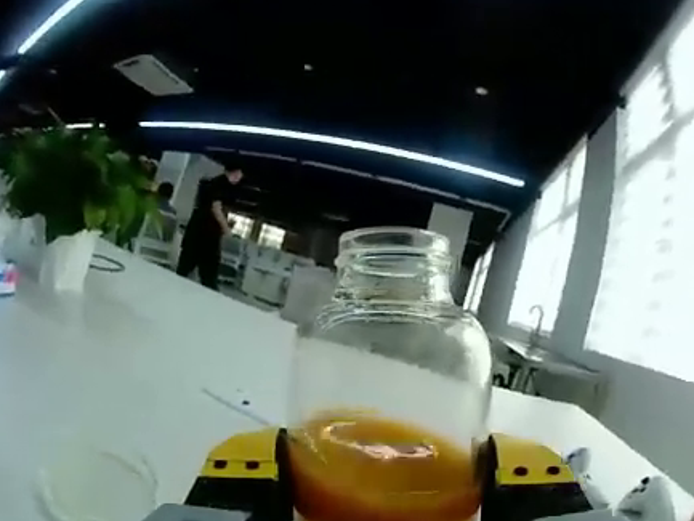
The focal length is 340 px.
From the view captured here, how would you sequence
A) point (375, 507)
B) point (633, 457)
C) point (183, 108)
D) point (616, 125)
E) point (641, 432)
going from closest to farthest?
point (375, 507), point (633, 457), point (641, 432), point (616, 125), point (183, 108)

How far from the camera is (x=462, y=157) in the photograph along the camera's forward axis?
154.80 inches

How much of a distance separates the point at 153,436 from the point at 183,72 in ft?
13.71

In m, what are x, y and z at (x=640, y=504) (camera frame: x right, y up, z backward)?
(0.327, -0.289, -0.201)

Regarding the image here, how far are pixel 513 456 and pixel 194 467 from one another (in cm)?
26.5

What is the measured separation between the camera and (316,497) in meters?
0.08

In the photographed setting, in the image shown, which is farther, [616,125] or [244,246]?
[244,246]

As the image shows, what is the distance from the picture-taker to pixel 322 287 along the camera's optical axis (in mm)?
2627

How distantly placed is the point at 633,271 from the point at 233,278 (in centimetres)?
450.3

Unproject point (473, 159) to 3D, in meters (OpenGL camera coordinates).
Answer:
(1.529, 1.264, -3.855)

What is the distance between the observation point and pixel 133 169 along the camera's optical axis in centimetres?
50.7

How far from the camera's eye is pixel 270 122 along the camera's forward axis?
4277mm

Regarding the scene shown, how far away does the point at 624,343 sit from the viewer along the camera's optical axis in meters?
1.19

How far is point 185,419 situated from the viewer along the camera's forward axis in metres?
0.30

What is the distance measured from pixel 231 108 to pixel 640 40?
4603 millimetres

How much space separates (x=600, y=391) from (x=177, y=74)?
466.5 cm

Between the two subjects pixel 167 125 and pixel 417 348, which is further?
pixel 167 125

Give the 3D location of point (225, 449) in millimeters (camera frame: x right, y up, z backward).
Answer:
(-38, -55, -86)

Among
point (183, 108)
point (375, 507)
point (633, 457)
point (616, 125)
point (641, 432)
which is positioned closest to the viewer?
point (375, 507)

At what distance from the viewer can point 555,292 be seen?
239.7 cm

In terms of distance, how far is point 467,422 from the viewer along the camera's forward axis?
0.265 feet
